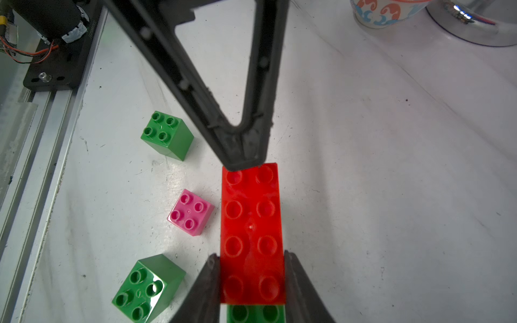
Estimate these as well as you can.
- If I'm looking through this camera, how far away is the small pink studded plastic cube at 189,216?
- 17.2 cm.
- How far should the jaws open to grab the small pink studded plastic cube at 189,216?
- 3.4 cm.
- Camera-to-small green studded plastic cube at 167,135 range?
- 17.5 cm.
